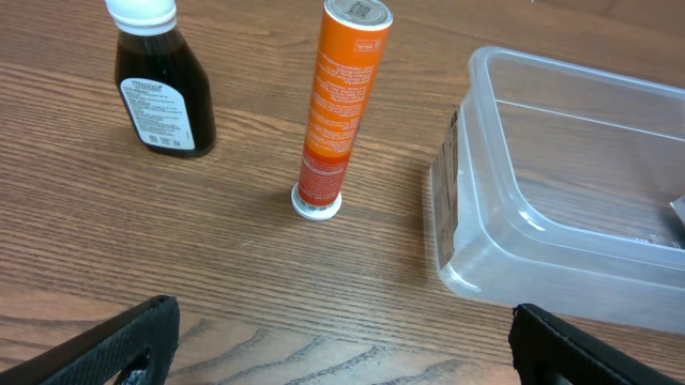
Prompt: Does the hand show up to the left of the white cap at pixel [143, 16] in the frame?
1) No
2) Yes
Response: 1

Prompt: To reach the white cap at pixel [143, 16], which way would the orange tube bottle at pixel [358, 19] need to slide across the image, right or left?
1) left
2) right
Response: 1

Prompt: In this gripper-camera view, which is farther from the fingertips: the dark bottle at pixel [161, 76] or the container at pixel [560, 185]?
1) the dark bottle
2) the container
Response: 2

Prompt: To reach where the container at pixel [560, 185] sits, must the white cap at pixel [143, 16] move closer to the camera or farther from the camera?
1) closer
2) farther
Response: 2

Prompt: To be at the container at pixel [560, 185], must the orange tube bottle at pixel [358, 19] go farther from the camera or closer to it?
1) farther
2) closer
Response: 1

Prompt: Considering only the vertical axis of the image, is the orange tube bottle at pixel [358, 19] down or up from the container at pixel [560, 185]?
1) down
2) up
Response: 2

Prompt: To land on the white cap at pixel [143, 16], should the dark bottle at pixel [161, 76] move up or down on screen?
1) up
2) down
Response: 1

